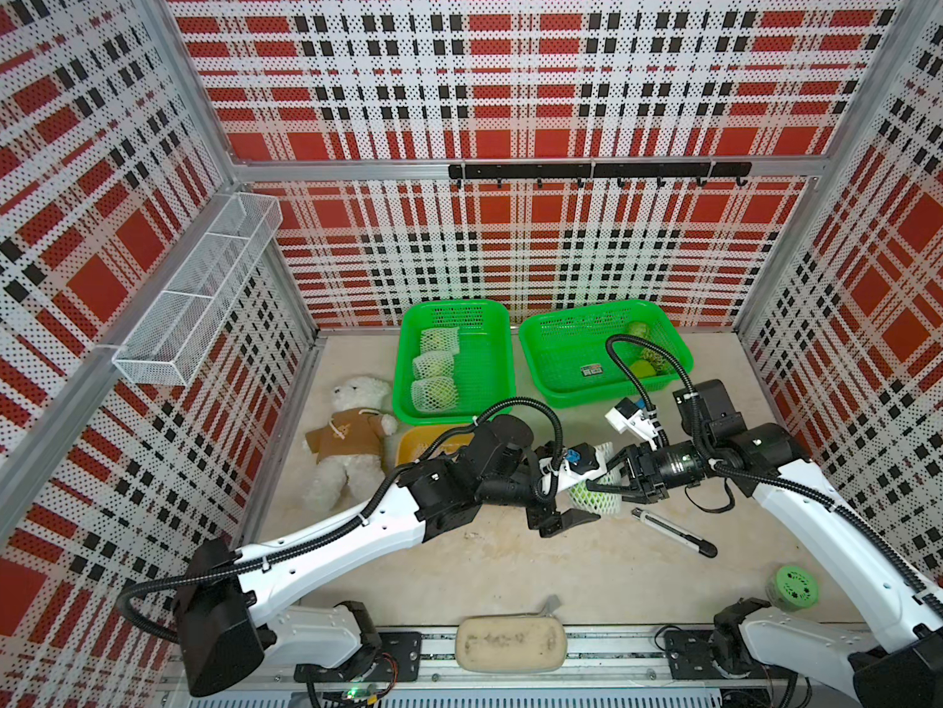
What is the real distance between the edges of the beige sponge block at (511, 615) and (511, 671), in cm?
7.9
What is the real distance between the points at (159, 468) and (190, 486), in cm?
8.8
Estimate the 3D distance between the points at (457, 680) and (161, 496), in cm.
56.6
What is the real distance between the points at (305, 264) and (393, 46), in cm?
53.9
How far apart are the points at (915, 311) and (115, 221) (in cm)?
124.4
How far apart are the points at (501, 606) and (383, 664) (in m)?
0.21
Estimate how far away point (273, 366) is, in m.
1.10
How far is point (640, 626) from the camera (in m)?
0.79
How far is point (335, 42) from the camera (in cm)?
76.3
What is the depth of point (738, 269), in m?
1.14
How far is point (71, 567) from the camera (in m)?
0.59
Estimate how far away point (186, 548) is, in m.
0.80
